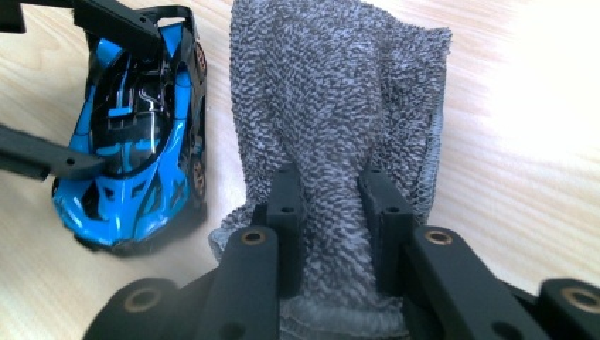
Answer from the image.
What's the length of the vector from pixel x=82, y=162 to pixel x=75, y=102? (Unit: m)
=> 0.104
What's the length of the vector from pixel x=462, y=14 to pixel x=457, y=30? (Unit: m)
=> 0.018
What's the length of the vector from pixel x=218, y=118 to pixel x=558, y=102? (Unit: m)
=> 0.202
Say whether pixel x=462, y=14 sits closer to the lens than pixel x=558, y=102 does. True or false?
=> False
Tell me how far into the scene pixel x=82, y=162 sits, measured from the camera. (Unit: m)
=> 0.129
